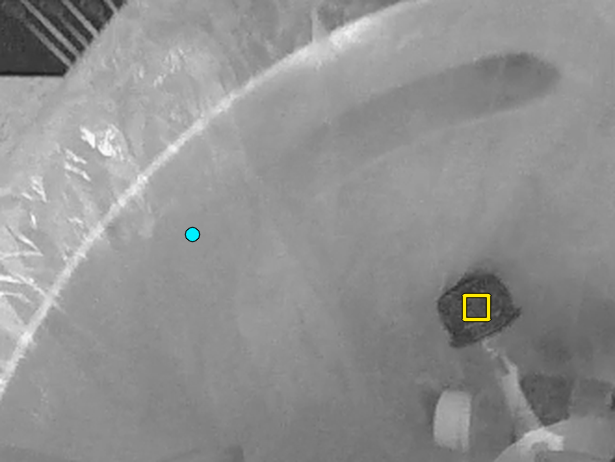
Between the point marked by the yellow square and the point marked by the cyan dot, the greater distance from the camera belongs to the point marked by the yellow square.
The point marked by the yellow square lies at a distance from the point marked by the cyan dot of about 13.6 cm.
